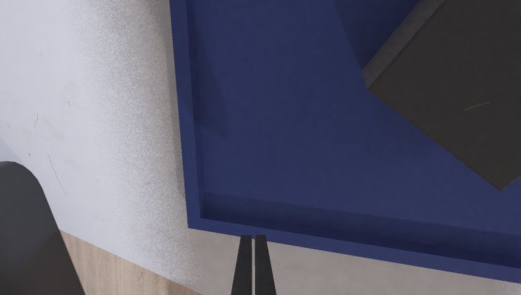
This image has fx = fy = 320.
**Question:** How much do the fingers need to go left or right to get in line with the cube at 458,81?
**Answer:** 47 mm right

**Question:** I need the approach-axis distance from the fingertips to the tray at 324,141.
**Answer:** 19 mm

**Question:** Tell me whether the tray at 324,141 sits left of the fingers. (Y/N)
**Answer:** N

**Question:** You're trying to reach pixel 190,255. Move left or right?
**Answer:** left

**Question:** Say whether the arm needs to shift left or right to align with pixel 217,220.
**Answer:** left

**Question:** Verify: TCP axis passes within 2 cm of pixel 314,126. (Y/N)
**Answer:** N

